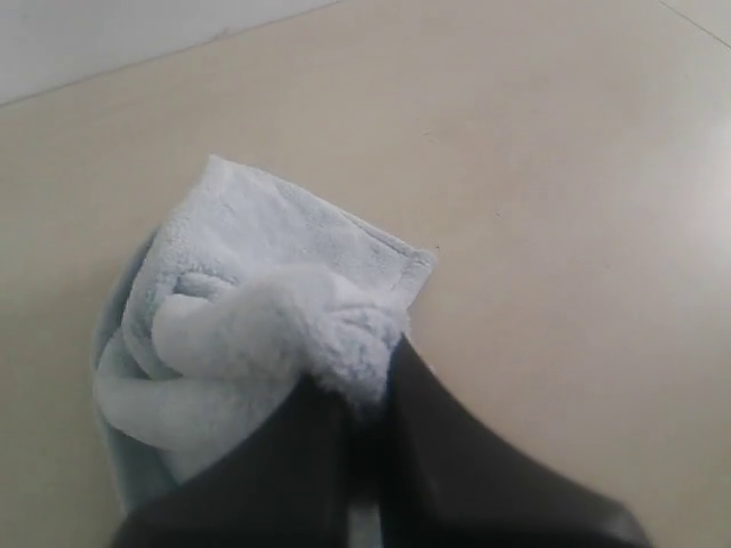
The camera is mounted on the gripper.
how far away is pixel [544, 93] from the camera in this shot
about 64.2 centimetres
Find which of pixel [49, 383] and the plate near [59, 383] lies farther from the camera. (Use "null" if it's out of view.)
null
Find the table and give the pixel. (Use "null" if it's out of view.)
[548, 171]
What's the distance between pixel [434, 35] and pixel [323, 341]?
about 65.4 centimetres
